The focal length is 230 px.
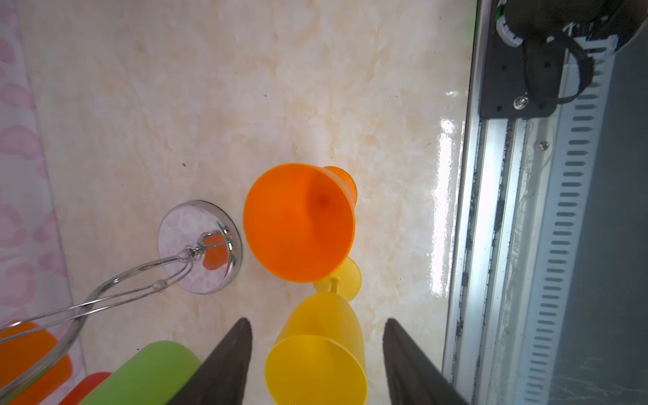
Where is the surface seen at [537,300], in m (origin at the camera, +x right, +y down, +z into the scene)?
(0.284, 0.116, 0.288)

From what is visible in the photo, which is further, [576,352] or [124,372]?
[576,352]

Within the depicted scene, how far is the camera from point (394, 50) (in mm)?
278

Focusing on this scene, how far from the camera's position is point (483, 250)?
29.5 cm

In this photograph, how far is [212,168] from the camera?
35.5cm

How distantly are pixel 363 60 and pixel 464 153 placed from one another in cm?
16.6

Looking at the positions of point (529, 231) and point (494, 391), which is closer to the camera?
point (529, 231)

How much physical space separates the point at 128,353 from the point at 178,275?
0.812 feet

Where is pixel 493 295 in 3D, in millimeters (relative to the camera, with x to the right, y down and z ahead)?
(236, 115, 300)

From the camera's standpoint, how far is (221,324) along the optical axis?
15.75 inches

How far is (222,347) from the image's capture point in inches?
3.00

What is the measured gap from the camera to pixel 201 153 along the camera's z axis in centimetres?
35.5

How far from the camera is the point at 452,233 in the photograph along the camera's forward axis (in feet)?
0.980

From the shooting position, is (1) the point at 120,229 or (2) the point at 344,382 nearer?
(2) the point at 344,382

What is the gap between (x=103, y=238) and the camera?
0.426m

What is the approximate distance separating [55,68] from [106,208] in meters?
0.236

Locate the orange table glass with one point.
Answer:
(298, 224)

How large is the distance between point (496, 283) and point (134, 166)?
1.885 ft

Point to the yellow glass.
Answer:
(317, 350)
